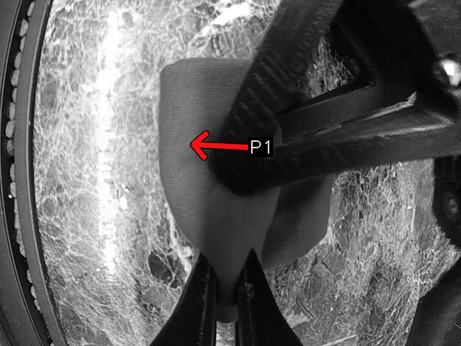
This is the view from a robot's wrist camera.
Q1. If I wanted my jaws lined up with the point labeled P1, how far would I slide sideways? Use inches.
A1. Best guess: 0.4 inches to the left.

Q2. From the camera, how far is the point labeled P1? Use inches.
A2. It's about 2.6 inches away.

